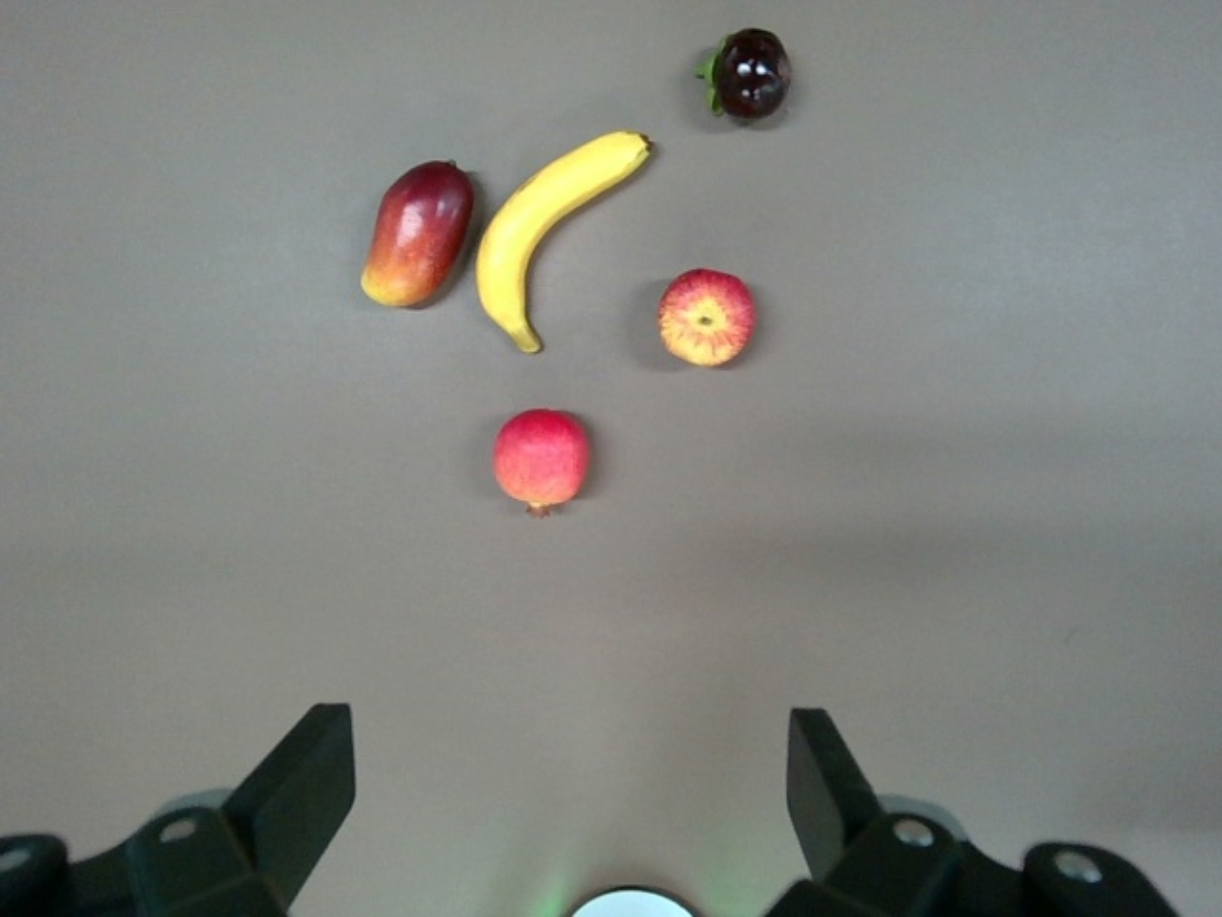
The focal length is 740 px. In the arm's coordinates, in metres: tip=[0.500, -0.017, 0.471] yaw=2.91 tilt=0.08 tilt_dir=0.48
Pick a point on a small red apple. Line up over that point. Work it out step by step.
Small red apple: at (707, 316)
Spot straight below the gripper: (638, 462)
Error right in the picture ≈ 0.055 m
Error up in the picture ≈ 0.118 m
Picture right, in the arm's axes = (cos(yaw), sin(yaw)) = (cos(2.91), sin(2.91)) = (-0.973, 0.230)
Picture up, in the arm's axes = (-sin(yaw), cos(yaw)) = (-0.230, -0.973)
Move = error right * picture right + error up * picture up = 0.055 * (-0.973, 0.230) + 0.118 * (-0.230, -0.973) = (-0.081, -0.102) m
New position = tip + move = (0.500, -0.017) + (-0.081, -0.102) = (0.419, -0.119) m
Length of the move = sqrt((-0.081)^2 + (-0.102)^2) = 0.130 m
Already lined up (within 0.02 m)? 0.130 >= 0.02, so no
